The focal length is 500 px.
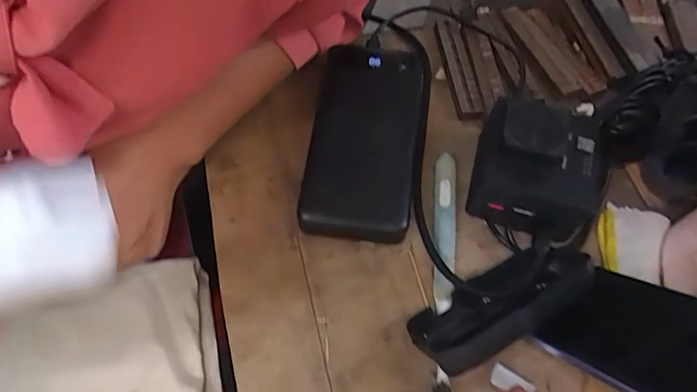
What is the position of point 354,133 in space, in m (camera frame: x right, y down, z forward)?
(0.004, -0.045, 0.358)

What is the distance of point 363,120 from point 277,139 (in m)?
0.066

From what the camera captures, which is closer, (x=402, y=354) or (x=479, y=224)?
(x=402, y=354)

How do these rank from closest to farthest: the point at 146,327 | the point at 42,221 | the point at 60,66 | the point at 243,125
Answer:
1. the point at 42,221
2. the point at 60,66
3. the point at 146,327
4. the point at 243,125

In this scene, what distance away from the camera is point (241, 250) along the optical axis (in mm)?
330

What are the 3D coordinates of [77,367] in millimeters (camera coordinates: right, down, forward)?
(-166, 105, 308)

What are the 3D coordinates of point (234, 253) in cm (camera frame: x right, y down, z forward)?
(-7.5, 3.8, 32.8)

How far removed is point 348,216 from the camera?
12.75 inches

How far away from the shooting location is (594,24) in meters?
0.417

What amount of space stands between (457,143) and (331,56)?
0.390ft

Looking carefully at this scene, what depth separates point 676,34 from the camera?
410mm

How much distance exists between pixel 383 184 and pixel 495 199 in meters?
0.073

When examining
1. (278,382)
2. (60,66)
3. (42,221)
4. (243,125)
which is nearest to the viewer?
(42,221)

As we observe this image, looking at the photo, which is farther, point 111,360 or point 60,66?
point 111,360

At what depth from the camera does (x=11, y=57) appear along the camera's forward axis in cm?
22.3

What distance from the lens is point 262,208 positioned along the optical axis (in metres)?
0.346

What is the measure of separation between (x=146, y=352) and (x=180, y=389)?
0.111 ft

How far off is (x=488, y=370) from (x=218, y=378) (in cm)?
17.0

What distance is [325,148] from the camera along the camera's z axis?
1.150 feet

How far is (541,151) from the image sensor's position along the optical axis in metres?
0.305

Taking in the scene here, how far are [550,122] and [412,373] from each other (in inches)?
7.10

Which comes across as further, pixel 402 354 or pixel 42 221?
pixel 402 354

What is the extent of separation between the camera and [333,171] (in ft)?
1.122
